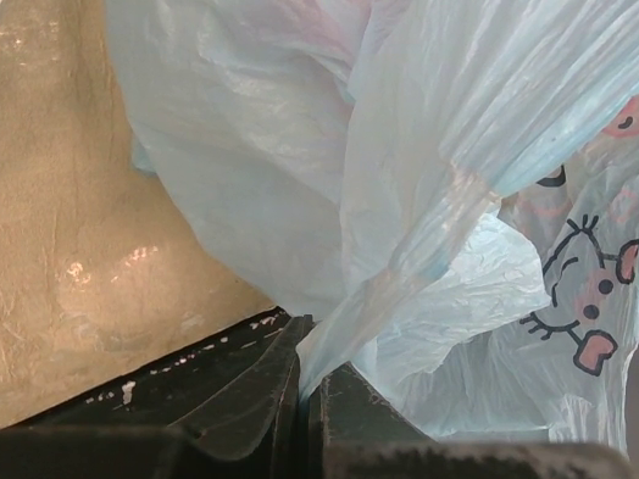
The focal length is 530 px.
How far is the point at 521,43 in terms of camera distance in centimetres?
9.3

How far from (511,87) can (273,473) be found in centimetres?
7.6

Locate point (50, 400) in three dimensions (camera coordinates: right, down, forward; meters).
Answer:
(-0.120, 0.072, 0.237)

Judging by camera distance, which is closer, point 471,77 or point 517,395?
point 471,77

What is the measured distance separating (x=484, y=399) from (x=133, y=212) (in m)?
0.170

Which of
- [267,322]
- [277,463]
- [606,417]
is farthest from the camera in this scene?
[267,322]

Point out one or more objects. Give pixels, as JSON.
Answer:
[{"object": "plastic bag", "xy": [450, 105]}]

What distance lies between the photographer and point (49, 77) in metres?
0.212

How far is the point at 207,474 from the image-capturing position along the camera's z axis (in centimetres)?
4.1

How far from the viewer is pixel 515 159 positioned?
0.319ft

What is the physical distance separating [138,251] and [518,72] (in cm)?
19.6

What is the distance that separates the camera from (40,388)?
0.234 meters

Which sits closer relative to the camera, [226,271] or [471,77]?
[471,77]

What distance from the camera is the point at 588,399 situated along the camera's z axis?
189 mm

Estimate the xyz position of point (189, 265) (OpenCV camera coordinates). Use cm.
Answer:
(-6.3, 1.3, 26.0)

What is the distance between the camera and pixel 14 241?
21.7 centimetres

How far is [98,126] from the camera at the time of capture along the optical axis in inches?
8.87
